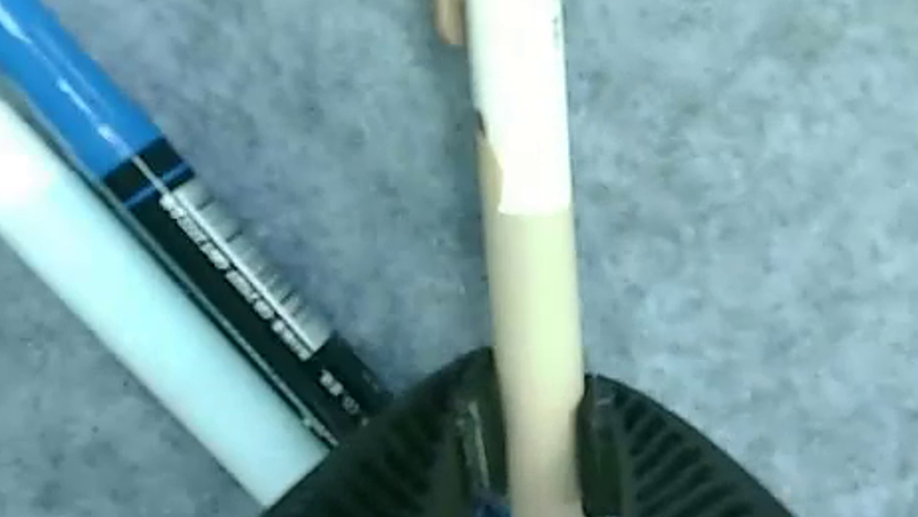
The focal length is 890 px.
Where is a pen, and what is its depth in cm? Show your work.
Location: (106, 134)
Edge pixels: (139, 234), (200, 180)
Span in the image = √((200 - 139)² + (234 - 180)²) = 81 px
Physical span ≈ 1.0 cm
Depth = focal length · physical span / span in the image = 890 · 1.0 / 81 = 11.0 cm
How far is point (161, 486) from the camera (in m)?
0.140
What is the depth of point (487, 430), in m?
0.113
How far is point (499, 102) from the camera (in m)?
0.101
